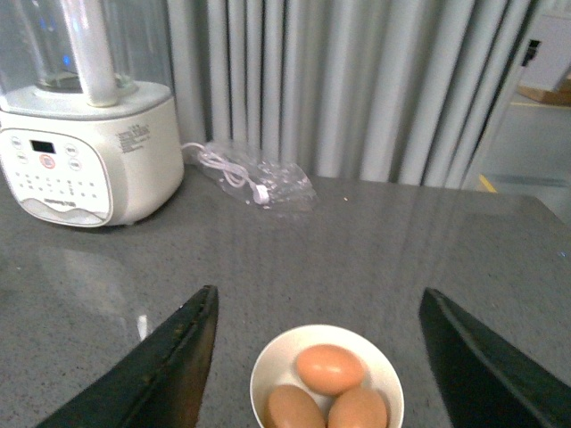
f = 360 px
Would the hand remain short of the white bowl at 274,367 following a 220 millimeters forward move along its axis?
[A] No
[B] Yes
A

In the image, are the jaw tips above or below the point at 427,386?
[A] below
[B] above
B

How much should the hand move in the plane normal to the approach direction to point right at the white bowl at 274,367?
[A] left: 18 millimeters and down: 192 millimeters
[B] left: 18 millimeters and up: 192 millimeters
A

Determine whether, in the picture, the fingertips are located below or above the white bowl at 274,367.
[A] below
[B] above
B

